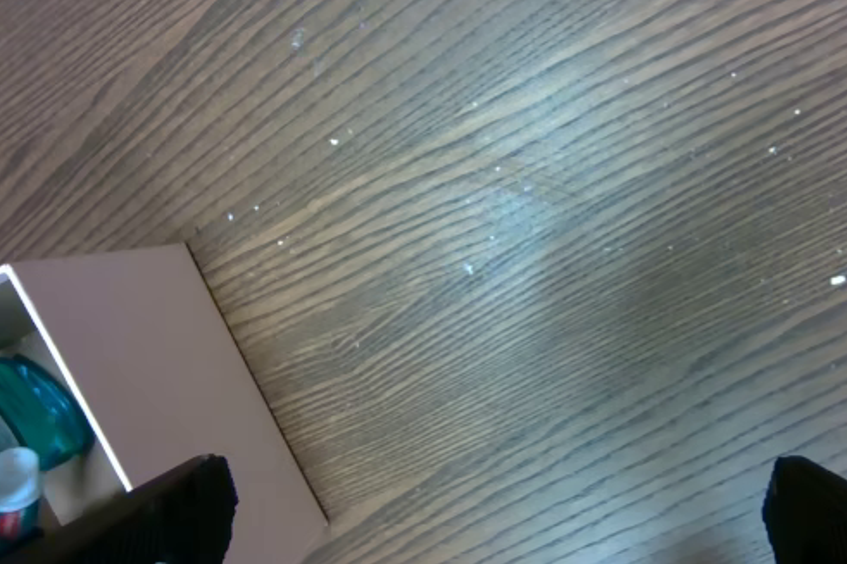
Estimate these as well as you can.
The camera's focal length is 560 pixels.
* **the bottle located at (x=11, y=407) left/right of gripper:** Left.
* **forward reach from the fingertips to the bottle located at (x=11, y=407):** 18.6 cm.
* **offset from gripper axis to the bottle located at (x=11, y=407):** Left by 27.7 cm / down by 12.7 cm.
